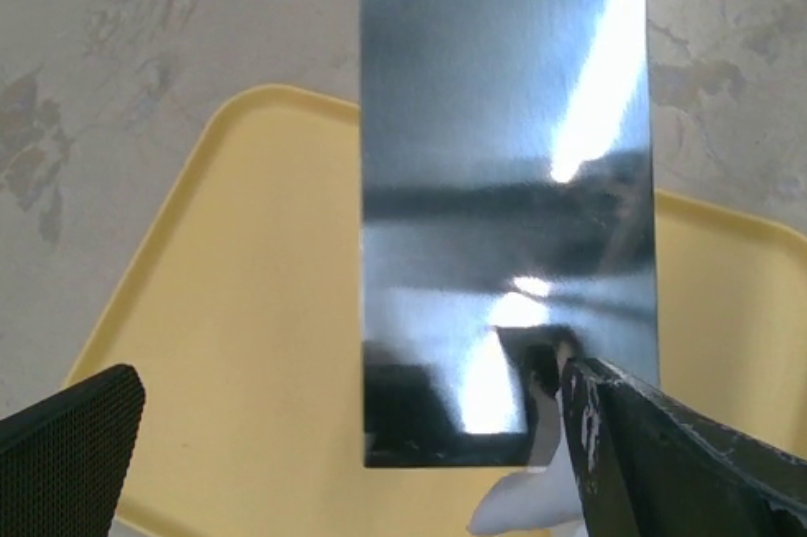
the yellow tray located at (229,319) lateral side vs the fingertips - Left
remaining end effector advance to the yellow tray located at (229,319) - 0.12 metres
